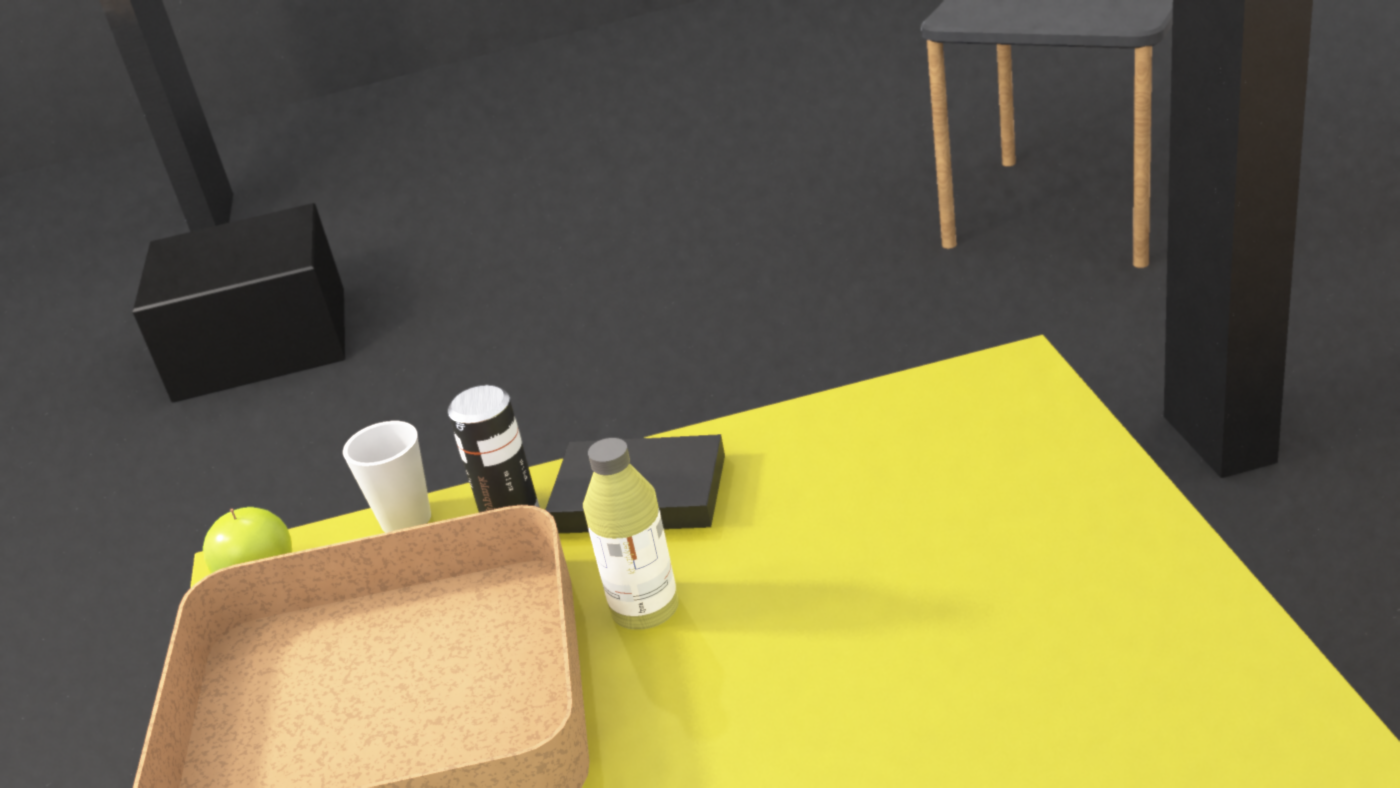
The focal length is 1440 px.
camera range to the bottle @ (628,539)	3.6 feet
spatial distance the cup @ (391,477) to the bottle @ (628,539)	0.9 feet
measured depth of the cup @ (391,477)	4.1 feet
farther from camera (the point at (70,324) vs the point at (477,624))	the point at (70,324)
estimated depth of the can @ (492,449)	4.0 feet
